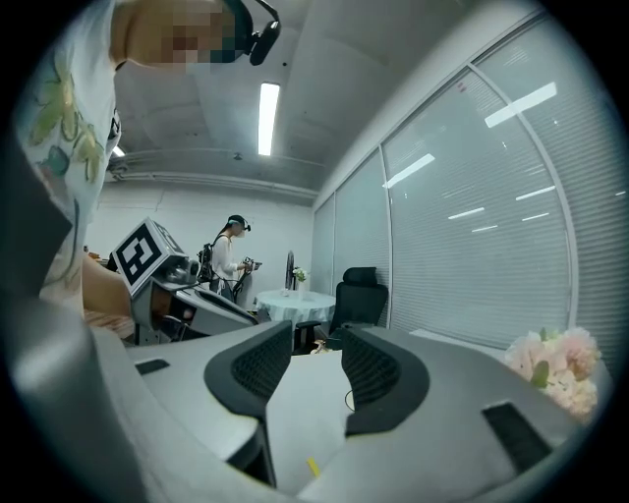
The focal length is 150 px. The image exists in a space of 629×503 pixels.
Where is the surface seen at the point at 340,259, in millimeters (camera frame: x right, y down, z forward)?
(344, 152, 1971)

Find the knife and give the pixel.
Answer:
(311, 466)

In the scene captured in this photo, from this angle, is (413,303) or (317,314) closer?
(413,303)

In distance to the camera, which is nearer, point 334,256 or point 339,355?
point 339,355

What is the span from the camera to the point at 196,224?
281.1 cm

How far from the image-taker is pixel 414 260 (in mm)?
912

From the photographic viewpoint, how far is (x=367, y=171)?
1.515 metres

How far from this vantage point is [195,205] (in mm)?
2843

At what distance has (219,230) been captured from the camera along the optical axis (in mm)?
2943

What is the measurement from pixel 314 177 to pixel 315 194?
60.1cm

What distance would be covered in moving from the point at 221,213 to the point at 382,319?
3.558 m

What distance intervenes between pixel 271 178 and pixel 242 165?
0.785 metres

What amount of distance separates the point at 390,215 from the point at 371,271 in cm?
50.9

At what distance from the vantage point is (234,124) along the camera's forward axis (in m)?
2.169

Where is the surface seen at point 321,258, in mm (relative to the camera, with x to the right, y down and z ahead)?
(123, 183, 2628)

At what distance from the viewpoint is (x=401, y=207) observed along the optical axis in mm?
1051

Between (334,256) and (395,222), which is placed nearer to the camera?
(395,222)

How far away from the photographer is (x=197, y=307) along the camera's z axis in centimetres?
12.5
